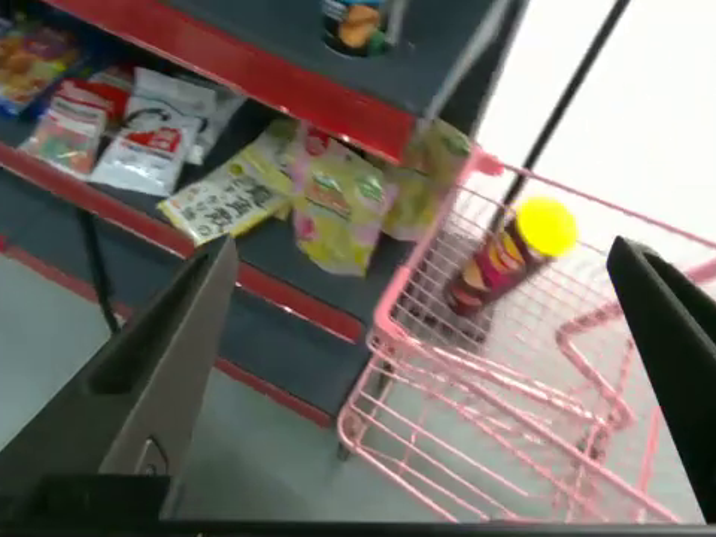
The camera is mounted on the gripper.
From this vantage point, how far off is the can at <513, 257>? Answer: ~50.2 cm
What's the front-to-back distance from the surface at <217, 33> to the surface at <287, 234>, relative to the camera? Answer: ~39.5 cm
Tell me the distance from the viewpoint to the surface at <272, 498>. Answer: ~107.7 cm
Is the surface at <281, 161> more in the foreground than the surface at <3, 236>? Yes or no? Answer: Yes
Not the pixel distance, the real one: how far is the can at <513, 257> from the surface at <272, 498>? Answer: ~84.8 cm
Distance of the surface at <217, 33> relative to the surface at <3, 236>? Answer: ~106.3 cm
